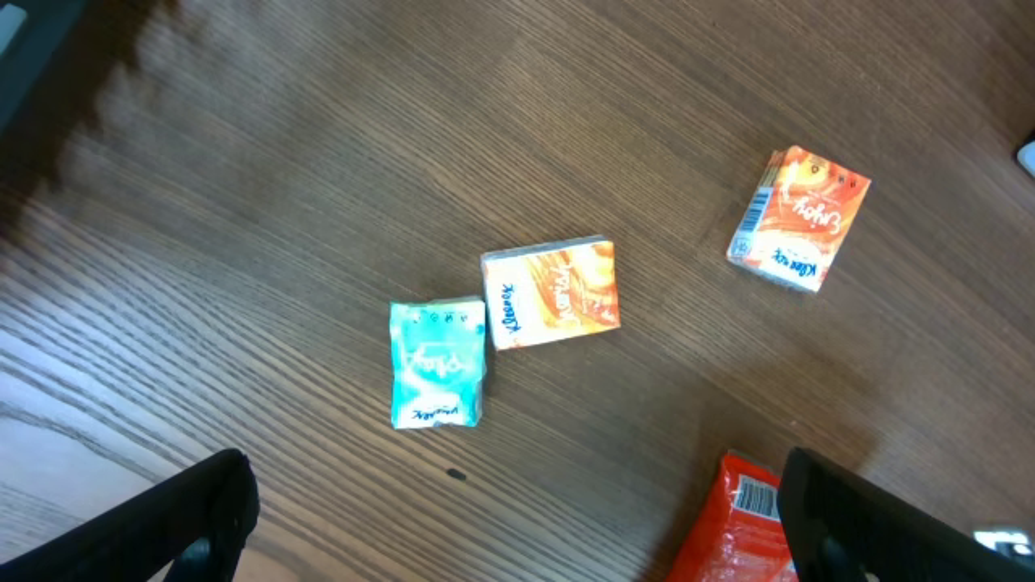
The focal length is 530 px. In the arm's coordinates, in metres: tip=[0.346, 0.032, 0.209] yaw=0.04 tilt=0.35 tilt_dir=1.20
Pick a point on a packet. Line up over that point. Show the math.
Packet: pixel (437, 328)
Going straight down, the gripper lands at: (466, 306)
Error right in the picture ~ -0.014 m
Error up in the picture ~ -0.011 m
Picture right, in the arm's axes = (cos(yaw), sin(yaw)) = (cos(0.04), sin(0.04)) = (0.999, 0.040)
Picture up, in the arm's axes = (-sin(yaw), cos(yaw)) = (-0.040, 0.999)
Move = error right * picture right + error up * picture up = -0.014 * (0.999, 0.040) + (-0.011) * (-0.040, 0.999) = (-0.014, -0.012) m
Goal = tip + move = (0.346, 0.032) + (-0.014, -0.012) = (0.332, 0.020) m
Distance to move = sqrt((-0.014)**2 + (-0.012)**2) = 0.018 m
Lined up to begin with (within 0.02 m)? 0.018 < 0.02, so yes
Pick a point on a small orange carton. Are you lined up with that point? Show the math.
Small orange carton: pixel (811, 193)
Going straight down, the gripper lands at: (466, 306)
Error right in the picture ~ 0.197 m
Error up in the picture ~ 0.063 m
Picture right, in the arm's axes = (cos(yaw), sin(yaw)) = (cos(0.04), sin(0.04)) = (0.999, 0.040)
Picture up, in the arm's axes = (-sin(yaw), cos(yaw)) = (-0.040, 0.999)
Move = error right * picture right + error up * picture up = 0.197 * (0.999, 0.040) + 0.063 * (-0.040, 0.999) = (0.194, 0.071) m
Goal = tip + move = (0.346, 0.032) + (0.194, 0.071) = (0.540, 0.103) m
Distance to move = sqrt(0.194**2 + 0.071**2) = 0.207 m
Lined up (within 0.02 m)? 0.207 >= 0.02, so no
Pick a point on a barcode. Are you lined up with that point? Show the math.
Barcode: pixel (756, 493)
Going straight down, the gripper lands at: (466, 306)
Error right in the picture ~ 0.182 m
Error up in the picture ~ -0.123 m
Picture right, in the arm's axes = (cos(yaw), sin(yaw)) = (cos(0.04), sin(0.04)) = (0.999, 0.040)
Picture up, in the arm's axes = (-sin(yaw), cos(yaw)) = (-0.040, 0.999)
Move = error right * picture right + error up * picture up = 0.182 * (0.999, 0.040) + (-0.123) * (-0.040, 0.999) = (0.187, -0.116) m
Goal = tip + move = (0.346, 0.032) + (0.187, -0.116) = (0.533, -0.084) m
Distance to move = sqrt(0.187**2 + (-0.116)**2) = 0.220 m
Lined up (within 0.02 m)? 0.220 >= 0.02, so no
